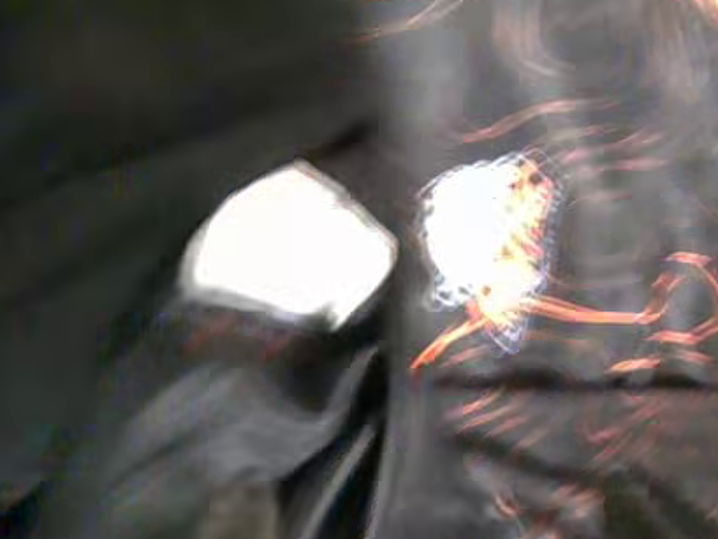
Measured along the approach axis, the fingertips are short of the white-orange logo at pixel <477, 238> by 5.2 inches.
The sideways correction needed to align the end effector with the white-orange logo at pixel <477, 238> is 0.6 inches to the right.
